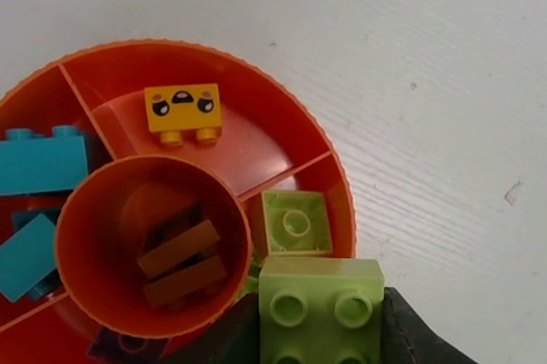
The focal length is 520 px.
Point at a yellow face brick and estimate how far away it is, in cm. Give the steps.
Position in the image: (176, 107)
Opposite edges: (148, 117), (221, 112)
Span in the image = √((221 - 148)² + (117 - 112)²) = 73 px
Actual span ≈ 3.1 cm
Depth = focal length · actual span / span in the image = 520 · 3.1 / 73 = 22.1 cm
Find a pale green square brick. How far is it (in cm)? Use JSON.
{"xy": [319, 302], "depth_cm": 13.1}
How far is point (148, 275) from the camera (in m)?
0.201
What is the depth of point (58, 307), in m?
0.229
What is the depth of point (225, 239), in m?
0.208
